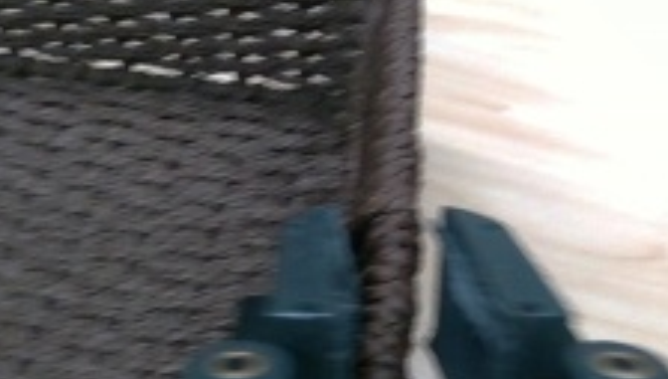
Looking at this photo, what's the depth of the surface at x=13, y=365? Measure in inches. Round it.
It's about 8 inches away.
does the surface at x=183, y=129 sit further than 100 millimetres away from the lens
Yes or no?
Yes
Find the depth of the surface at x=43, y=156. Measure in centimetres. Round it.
The surface at x=43, y=156 sits about 25 centimetres away.
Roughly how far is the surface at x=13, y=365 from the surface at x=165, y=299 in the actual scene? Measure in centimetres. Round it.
Approximately 5 centimetres.
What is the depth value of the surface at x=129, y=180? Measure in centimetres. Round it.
Depth: 24 centimetres.
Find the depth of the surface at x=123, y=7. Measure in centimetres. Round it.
About 24 centimetres from the camera.
